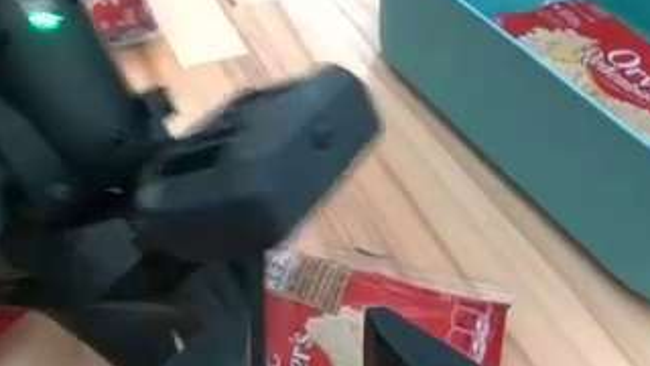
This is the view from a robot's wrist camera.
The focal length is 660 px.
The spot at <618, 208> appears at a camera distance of 270 millimeters.
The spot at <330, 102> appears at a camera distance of 139 millimeters.
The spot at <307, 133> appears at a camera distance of 131 millimeters.
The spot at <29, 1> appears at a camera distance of 153 millimeters.
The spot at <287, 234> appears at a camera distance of 125 millimeters.
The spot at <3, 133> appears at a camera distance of 146 millimeters.
